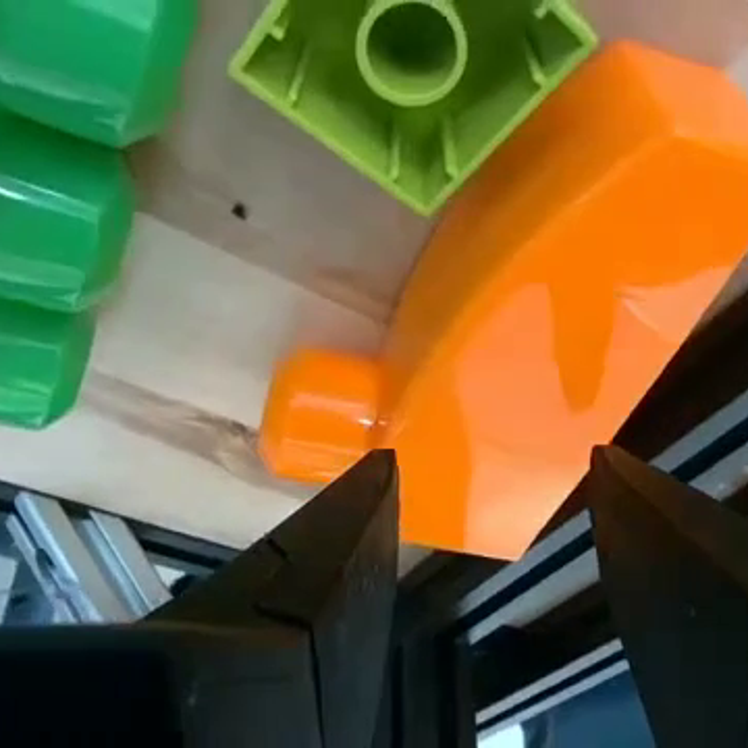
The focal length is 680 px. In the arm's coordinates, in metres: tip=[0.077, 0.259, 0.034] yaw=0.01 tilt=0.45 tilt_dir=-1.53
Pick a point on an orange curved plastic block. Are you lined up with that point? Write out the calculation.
Orange curved plastic block: pixel (601, 227)
Spot straight below the gripper: (502, 424)
Offset right in the picture ~ 0.011 m
Offset up in the picture ~ 0.040 m
Picture right, in the arm's axes = (cos(yaw), sin(yaw)) = (cos(0.01), sin(0.01)) = (1.000, 0.010)
Picture up, in the arm's axes = (-sin(yaw), cos(yaw)) = (-0.010, 1.000)
Move = offset right * picture right + offset up * picture up = 0.011 * (1.000, 0.010) + 0.040 * (-0.010, 1.000) = (0.011, 0.040) m
New position = tip + move = (0.077, 0.259) + (0.011, 0.040) = (0.088, 0.299) m
Distance to move = sqrt(0.011**2 + 0.040**2) = 0.041 m
Lined up (within 0.02 m)? 0.041 >= 0.02, so no
